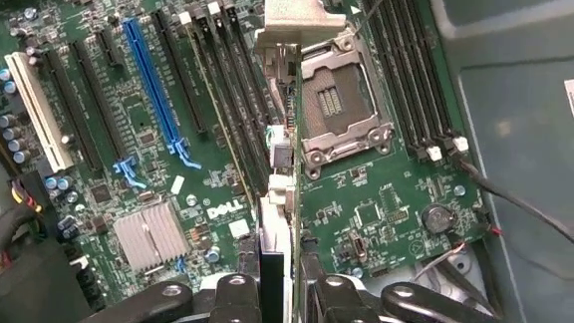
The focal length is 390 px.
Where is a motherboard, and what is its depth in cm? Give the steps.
Pixel: (134, 94)
Edge pixels: (22, 167), (443, 51)
Apparent size = √((443 − 22)² + (167 − 51)²) = 437 px
True size ≈ 32.2 cm
Depth = focal length × true size ÷ apparent size = 390 × 32.2 ÷ 437 = 28.7 cm
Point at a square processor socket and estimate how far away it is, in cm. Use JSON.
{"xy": [347, 123], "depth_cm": 28.8}
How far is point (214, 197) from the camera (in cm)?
29.5
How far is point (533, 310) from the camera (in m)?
0.292
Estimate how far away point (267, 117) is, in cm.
28.5
